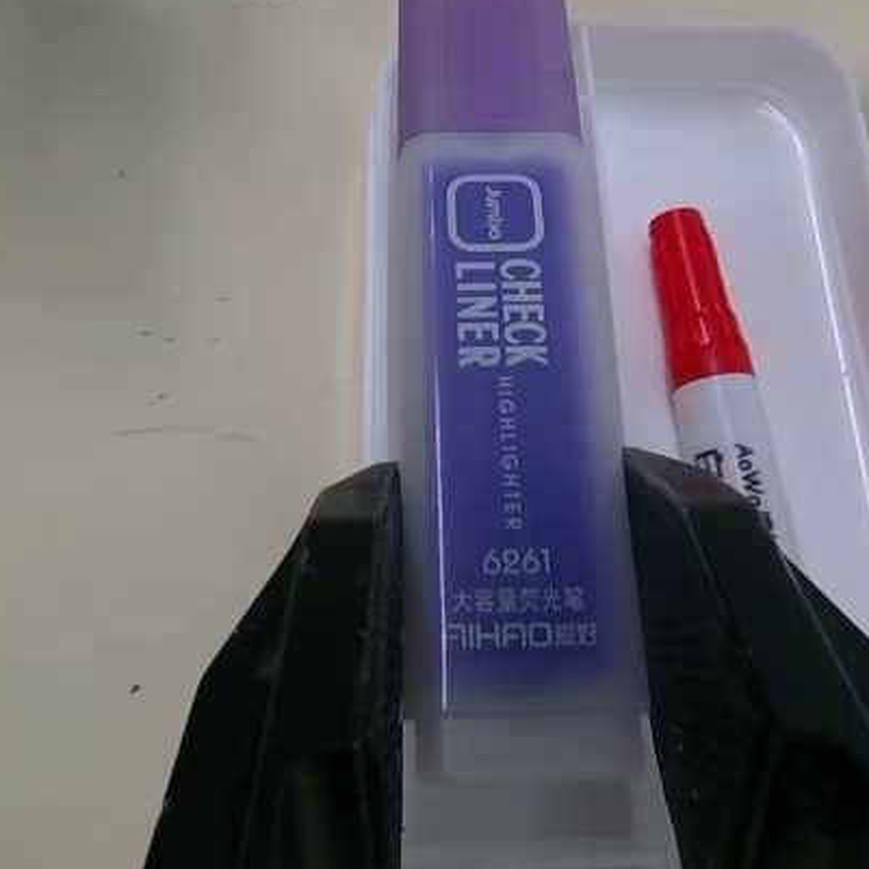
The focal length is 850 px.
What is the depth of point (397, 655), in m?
0.083
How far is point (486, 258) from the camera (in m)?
0.104
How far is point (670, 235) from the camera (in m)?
0.157
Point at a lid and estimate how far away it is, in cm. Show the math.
Location: (486, 66)
Edge pixels: (400, 51), (569, 41)
Size in the image = √((569 − 400)² + (51 − 41)²) = 169 px
Physical size ≈ 2.4 cm
Distance = focal length × physical size / size in the image = 850 × 2.4 / 169 = 12.1 cm
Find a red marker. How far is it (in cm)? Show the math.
Location: (722, 423)
Edge pixels: (673, 396), (753, 376)
Size in the image = √((753 − 673)² + (396 − 376)²) = 82 px
Physical size ≈ 1.4 cm
Distance = focal length × physical size / size in the image = 850 × 1.4 / 82 = 14.5 cm
